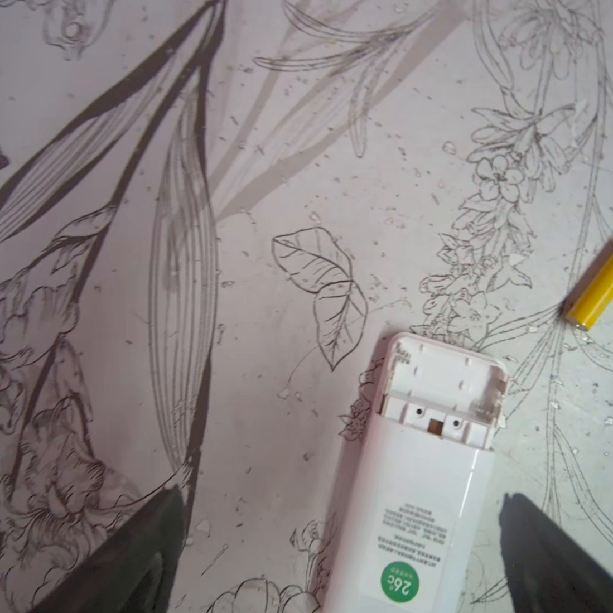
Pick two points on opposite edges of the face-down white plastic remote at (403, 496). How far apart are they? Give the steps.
True size: about 5.3 cm
Opposite edges: (354, 484), (479, 515)
Size in pixels = sqrt((479 - 354)^2 + (515 - 484)^2) = 129 px
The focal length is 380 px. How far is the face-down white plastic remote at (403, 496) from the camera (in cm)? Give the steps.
Depth = focal length * true size / size in pixels = 380 * 5.3 / 129 = 15.6 cm
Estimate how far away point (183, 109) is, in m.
0.192
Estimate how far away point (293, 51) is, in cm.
18.8
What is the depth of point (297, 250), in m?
0.184
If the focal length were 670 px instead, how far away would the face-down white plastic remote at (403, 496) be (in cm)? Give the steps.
Depth = focal length * true size / size in pixels = 670 * 5.3 / 129 = 27.5 cm
